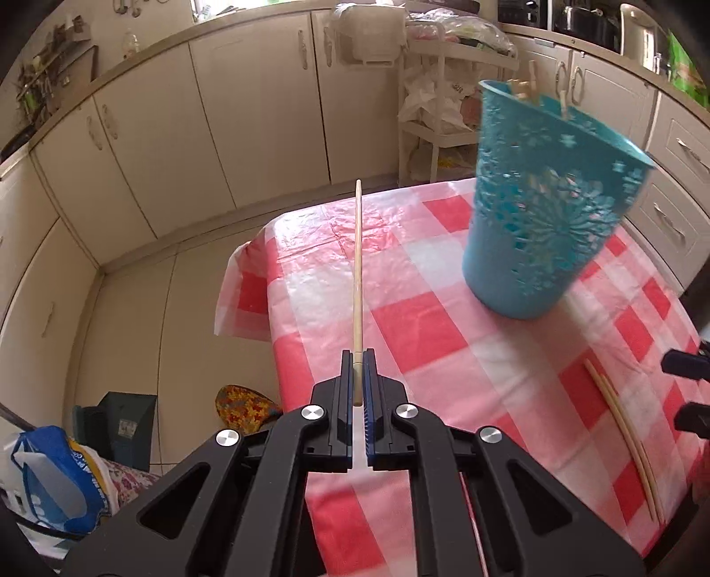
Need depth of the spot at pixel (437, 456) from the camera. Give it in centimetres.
About 5.8 centimetres.
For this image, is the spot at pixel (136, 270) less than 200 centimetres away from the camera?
Yes.
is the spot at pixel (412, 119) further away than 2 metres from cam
No.
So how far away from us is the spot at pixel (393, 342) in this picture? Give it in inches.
The camera is 7.4 inches from the spot at pixel (393, 342).
